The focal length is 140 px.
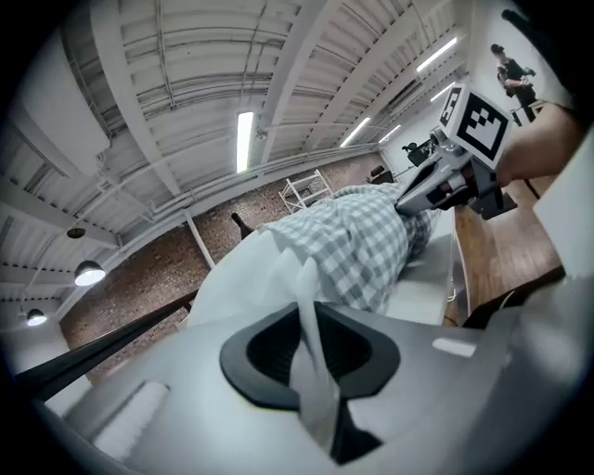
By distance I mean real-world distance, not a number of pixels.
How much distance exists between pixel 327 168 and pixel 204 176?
3.486 meters

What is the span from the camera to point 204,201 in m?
2.660

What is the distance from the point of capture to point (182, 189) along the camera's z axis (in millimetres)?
2362

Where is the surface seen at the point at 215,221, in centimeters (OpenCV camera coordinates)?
(-181.4, -29.0, 272.5)

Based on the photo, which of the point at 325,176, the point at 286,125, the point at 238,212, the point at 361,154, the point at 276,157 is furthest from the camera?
the point at 361,154

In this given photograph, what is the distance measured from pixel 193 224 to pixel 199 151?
1.387 m

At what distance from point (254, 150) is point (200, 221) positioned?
1922 millimetres

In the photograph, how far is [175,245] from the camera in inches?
90.65

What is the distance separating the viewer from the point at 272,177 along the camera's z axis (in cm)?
344.7

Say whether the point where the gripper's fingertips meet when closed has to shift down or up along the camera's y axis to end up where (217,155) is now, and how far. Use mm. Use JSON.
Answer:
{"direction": "up", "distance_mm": 1572}

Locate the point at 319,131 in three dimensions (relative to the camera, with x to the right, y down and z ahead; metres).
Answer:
(0.476, -2.590, 3.019)

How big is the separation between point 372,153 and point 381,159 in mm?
598

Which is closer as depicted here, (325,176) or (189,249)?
(189,249)

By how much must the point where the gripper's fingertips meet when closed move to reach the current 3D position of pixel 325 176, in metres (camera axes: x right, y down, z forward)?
(0.753, -1.850, 3.999)

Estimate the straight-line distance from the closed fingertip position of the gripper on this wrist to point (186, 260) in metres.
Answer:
3.239

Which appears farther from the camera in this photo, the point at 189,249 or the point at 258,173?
the point at 258,173

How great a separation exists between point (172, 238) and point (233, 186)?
5.782 ft

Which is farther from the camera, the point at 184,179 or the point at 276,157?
the point at 276,157

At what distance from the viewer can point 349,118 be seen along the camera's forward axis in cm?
328.2

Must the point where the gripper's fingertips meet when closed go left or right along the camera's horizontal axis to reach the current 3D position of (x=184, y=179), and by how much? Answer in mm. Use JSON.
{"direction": "left", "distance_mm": 2281}

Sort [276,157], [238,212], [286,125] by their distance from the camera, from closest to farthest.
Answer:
[286,125], [238,212], [276,157]

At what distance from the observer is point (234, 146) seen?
229.1 centimetres

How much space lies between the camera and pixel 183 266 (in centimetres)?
228.8

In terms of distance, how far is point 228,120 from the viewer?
5.534 feet

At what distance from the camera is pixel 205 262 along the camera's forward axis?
8.154 ft

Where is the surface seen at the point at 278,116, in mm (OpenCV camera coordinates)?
(-345, -1885, 1823)

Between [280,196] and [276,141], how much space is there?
1.317 metres
